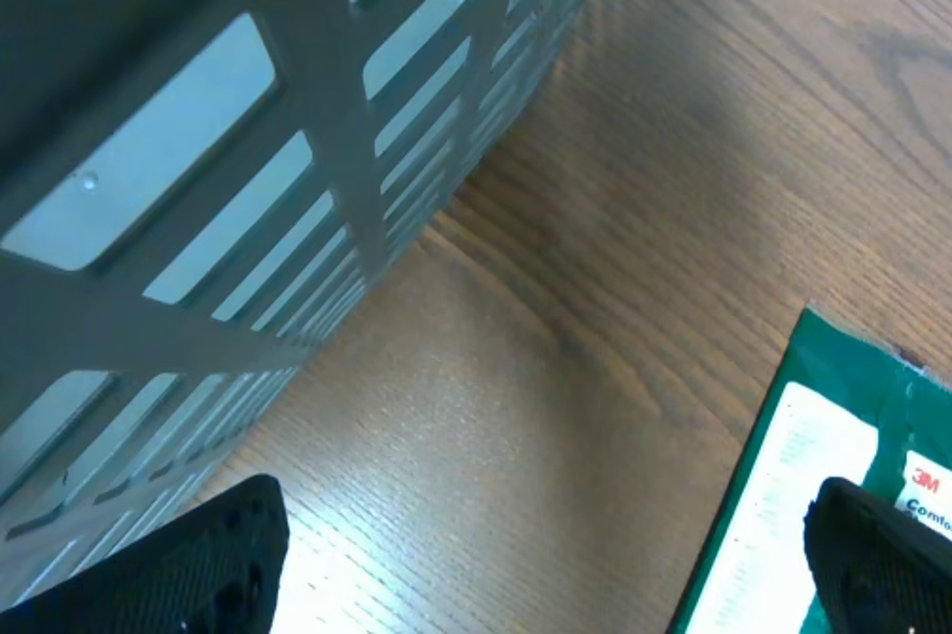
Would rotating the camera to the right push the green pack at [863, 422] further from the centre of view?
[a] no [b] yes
a
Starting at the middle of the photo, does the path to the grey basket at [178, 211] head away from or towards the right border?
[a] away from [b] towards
a
